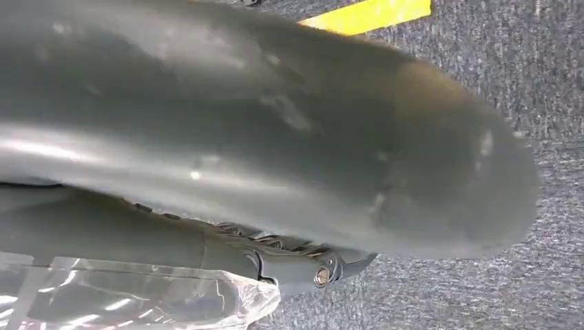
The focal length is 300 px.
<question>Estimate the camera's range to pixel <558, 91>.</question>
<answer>499 millimeters</answer>
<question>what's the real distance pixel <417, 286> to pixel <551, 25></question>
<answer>546 millimeters</answer>
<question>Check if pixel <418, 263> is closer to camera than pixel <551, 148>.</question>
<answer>no</answer>
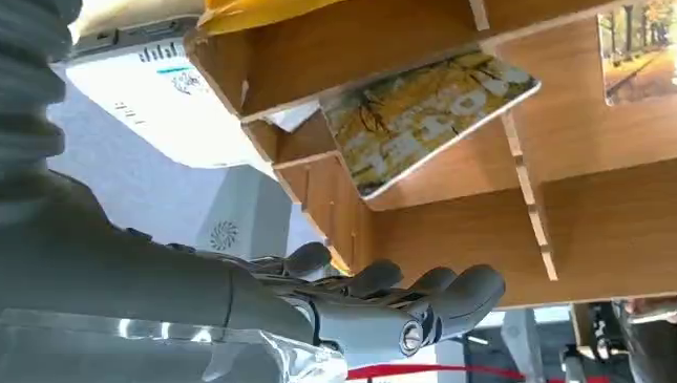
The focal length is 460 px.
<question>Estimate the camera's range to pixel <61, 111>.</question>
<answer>1748 millimeters</answer>
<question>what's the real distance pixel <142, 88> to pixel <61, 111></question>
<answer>1765 millimeters</answer>
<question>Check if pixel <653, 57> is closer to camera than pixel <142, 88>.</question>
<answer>yes</answer>
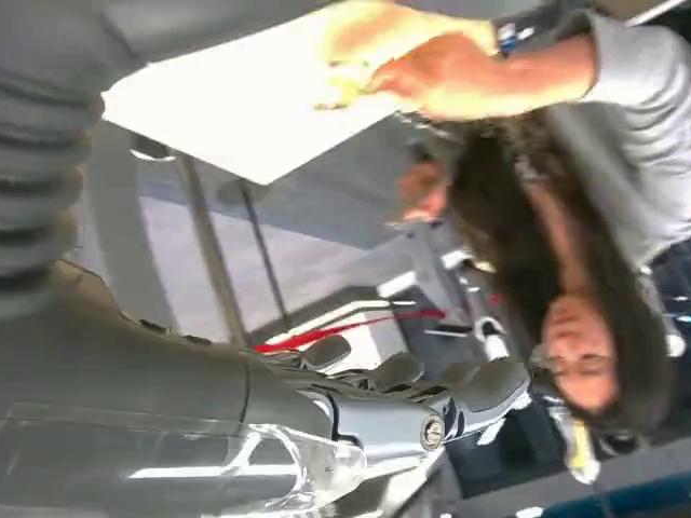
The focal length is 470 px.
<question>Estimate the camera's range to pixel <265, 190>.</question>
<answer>2522 millimeters</answer>
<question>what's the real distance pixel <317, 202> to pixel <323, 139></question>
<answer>2260 millimeters</answer>
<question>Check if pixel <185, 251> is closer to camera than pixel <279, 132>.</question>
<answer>no</answer>
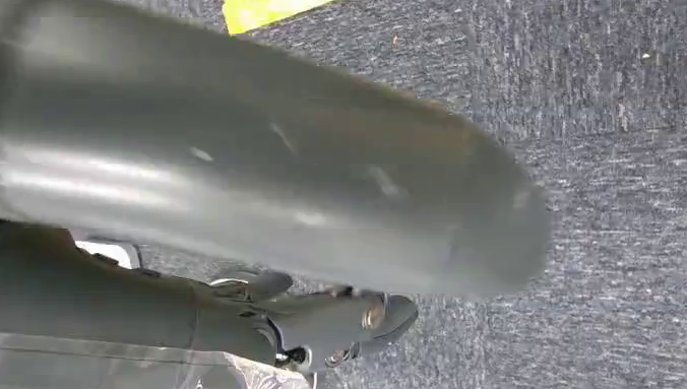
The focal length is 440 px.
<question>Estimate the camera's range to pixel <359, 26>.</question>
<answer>651 millimeters</answer>
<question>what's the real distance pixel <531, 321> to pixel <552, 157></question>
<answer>240 millimeters</answer>
